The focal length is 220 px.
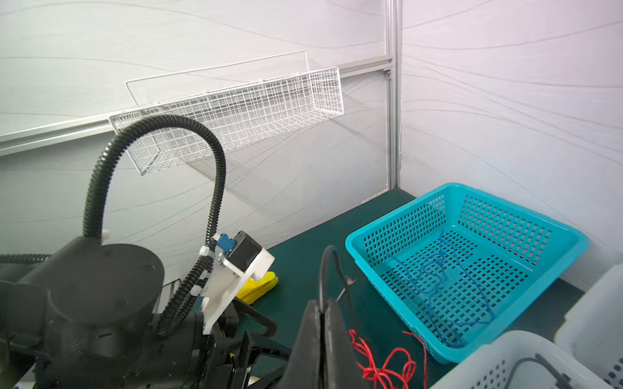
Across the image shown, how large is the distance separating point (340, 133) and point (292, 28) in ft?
0.894

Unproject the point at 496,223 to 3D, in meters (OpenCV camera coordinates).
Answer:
(0.391, 0.075, 0.493)

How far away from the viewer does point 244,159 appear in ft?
1.825

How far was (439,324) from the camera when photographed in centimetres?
39.1

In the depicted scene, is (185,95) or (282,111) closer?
(185,95)

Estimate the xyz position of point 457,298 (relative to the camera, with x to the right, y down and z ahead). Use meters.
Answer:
(0.261, 0.202, 0.424)

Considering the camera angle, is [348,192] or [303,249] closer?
[303,249]

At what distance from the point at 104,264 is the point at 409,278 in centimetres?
49.1

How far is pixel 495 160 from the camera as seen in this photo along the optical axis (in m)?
0.486

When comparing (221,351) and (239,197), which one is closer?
(221,351)

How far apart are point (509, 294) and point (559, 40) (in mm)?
413

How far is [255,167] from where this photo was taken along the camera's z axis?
0.576m

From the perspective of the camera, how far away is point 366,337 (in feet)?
1.300

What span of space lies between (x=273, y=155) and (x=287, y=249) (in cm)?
25.0

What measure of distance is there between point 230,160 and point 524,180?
650 mm

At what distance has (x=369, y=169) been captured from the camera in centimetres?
75.1

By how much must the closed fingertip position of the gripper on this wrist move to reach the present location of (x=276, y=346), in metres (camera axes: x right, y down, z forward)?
(-0.046, 0.102, 0.130)

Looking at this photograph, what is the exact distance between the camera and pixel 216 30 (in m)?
0.440

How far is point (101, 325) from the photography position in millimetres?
132

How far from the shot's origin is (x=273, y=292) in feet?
1.664

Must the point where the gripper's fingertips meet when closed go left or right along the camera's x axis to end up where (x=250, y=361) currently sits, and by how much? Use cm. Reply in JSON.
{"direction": "left", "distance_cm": 6.6}

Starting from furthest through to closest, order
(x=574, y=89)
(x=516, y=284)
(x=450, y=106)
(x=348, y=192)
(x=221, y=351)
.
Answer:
(x=348, y=192) → (x=450, y=106) → (x=516, y=284) → (x=574, y=89) → (x=221, y=351)

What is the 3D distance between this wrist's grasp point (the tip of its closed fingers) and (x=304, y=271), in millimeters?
474

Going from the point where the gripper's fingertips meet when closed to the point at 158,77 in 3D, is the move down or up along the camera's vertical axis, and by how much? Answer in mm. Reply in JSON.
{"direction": "up", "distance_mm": 248}

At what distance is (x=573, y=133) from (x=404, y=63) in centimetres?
39.9

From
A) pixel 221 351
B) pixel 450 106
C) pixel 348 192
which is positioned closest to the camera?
pixel 221 351

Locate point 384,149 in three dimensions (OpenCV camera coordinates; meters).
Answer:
(0.213, -0.121, 0.751)
